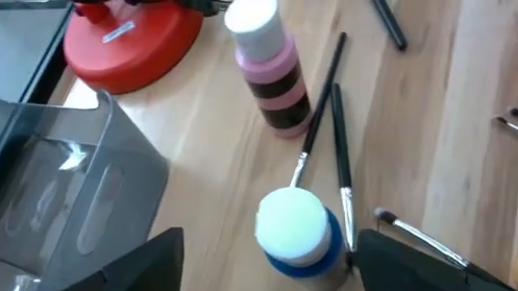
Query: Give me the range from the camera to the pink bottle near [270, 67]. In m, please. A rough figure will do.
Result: 0.19 m
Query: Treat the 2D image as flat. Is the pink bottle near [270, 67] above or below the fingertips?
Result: Above
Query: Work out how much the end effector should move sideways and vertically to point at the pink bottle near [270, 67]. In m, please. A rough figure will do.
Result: 0.01 m right, 0.06 m up
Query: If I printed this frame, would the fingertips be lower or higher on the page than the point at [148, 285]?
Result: Higher
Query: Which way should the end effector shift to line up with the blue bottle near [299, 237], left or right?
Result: Right
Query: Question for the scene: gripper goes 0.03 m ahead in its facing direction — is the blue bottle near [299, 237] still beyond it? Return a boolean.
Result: False
